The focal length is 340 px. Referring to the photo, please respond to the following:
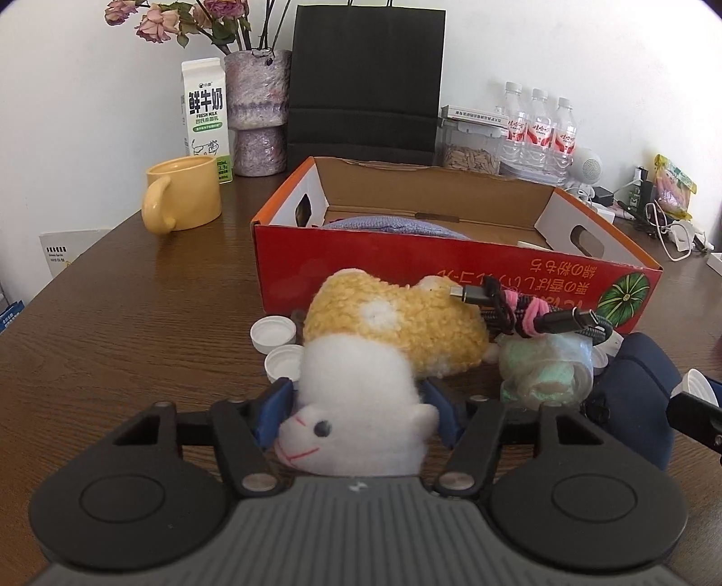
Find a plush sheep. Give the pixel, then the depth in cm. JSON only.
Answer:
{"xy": [388, 343], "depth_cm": 15.2}

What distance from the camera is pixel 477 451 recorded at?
7.0cm

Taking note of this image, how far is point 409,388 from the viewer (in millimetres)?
137

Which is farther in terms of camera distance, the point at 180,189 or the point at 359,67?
the point at 359,67

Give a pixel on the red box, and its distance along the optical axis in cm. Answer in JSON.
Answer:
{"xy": [451, 266], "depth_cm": 20.6}

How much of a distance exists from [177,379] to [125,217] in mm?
803

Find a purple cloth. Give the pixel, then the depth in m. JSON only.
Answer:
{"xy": [388, 223], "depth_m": 0.257}

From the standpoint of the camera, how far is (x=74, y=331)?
207 mm

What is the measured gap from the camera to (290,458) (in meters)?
0.116

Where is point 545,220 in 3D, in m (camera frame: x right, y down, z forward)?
(0.250, -0.109, 0.393)

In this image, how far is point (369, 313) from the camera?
0.517 feet

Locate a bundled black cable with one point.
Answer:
[533,311]

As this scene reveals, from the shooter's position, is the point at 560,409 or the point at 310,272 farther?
the point at 310,272

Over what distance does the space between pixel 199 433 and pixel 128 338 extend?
0.175 meters

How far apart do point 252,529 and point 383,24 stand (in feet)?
2.030

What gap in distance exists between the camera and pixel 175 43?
0.491 m

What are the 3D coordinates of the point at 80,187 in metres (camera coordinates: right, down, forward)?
(-0.797, -0.326, 0.674)

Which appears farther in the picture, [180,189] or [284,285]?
[180,189]

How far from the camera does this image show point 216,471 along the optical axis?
0.138 metres

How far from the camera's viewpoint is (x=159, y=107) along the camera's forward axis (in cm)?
57.5

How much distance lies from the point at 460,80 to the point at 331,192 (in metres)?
0.407
